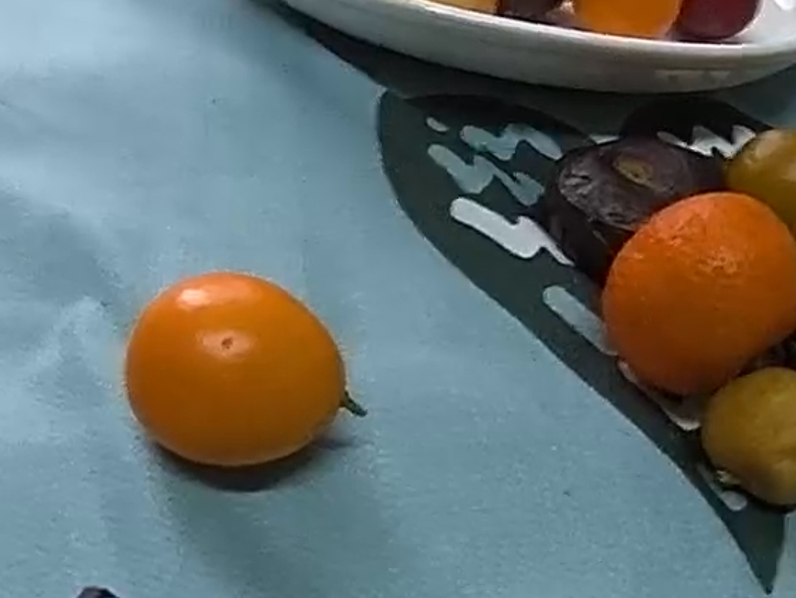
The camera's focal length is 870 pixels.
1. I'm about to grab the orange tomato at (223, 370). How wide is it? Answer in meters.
about 0.036 m
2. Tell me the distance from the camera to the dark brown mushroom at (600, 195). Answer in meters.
about 0.203 m
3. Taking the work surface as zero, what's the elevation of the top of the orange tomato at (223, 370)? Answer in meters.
about 0.027 m
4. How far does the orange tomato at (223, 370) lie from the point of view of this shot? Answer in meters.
about 0.141 m
